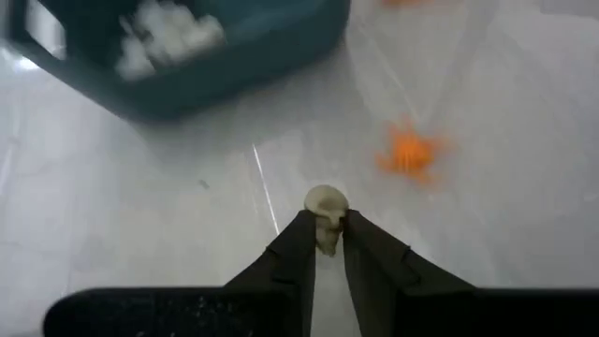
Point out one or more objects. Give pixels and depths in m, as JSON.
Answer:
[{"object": "tan skull-shaped trinket", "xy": [326, 203], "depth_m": 0.108}, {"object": "orange trinket", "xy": [410, 153], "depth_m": 0.133}]

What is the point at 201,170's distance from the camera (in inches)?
5.69

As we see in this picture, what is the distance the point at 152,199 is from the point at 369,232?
0.344ft

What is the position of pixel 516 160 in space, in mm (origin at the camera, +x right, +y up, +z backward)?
(89, 5, -125)

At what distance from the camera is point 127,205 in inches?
5.57

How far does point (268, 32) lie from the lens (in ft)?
0.425

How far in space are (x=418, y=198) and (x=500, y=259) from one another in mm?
35

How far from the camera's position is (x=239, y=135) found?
5.94 inches

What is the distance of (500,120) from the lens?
0.135 metres

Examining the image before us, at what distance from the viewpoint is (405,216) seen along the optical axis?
0.121 m

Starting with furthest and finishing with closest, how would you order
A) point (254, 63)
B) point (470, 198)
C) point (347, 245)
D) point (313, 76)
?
point (313, 76), point (254, 63), point (470, 198), point (347, 245)

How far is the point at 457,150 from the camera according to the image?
0.430 ft

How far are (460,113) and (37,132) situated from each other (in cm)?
22.7

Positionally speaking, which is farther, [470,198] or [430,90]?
[430,90]

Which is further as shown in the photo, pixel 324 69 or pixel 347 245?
pixel 324 69

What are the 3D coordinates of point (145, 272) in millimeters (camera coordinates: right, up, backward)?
(-65, -42, -125)

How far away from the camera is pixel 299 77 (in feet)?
0.534

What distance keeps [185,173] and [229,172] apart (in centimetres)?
2.2
